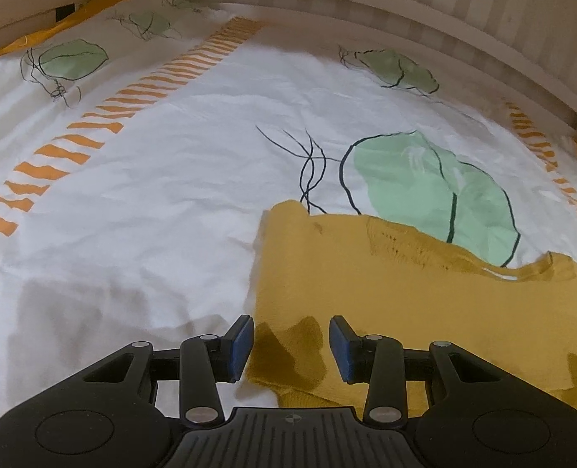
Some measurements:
### depth of the white bedsheet at x=150, y=208
[A] 11.0 cm [B] 22.8 cm
[B]

### Okay, how far behind the small mustard-yellow knitted garment at x=401, y=291 does the pale wooden slatted bed rail at x=442, y=28 sit?
[A] 50.3 cm [B] 32.6 cm
[A]

### From the camera, how far is point x=110, y=68?
[A] 41.9 cm [B] 79.2 cm
[A]

### How far from point x=424, y=243 is the small mustard-yellow knitted garment at x=401, y=291?
[A] 4.0 cm [B] 7.0 cm
[B]

### Determine the distance from the white bedsheet at x=150, y=208 to the pale wooden slatted bed rail at x=442, y=28.
[A] 30.5 cm [B] 97.0 cm [C] 54.4 cm [D] 17.1 cm
[B]

### How far does point x=178, y=44 lie from the point of view of this shot?
[A] 109.4 cm [B] 53.7 cm [C] 26.4 cm [D] 12.9 cm
[B]

